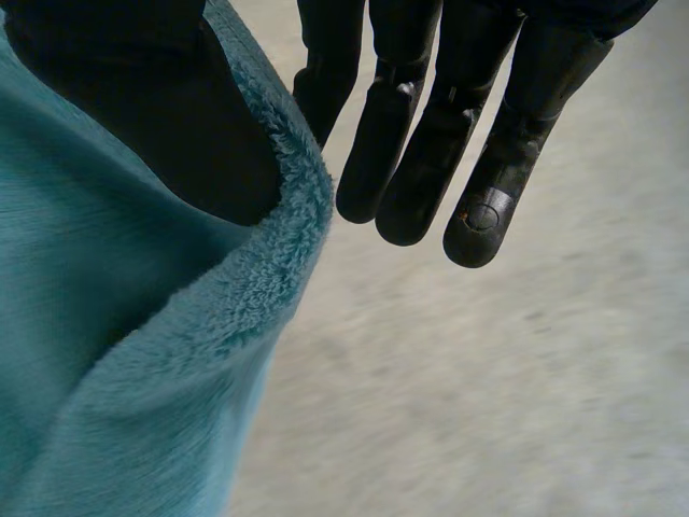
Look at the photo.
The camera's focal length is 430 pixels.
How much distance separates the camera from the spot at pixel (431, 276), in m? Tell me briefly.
Roughly 0.654 metres.
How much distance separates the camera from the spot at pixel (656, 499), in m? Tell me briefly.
Roughly 0.617 metres.
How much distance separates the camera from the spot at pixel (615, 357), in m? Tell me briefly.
Roughly 0.671 metres.
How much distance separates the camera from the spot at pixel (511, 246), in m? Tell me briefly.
Roughly 0.699 metres.
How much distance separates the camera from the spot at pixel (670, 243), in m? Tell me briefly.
Roughly 0.753 metres.
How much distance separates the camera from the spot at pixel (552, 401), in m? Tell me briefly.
Roughly 0.632 metres.
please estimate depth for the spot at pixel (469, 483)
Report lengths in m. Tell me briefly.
0.576 metres or so.
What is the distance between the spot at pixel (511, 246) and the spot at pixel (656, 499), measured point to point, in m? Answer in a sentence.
It comes to 0.422 metres.
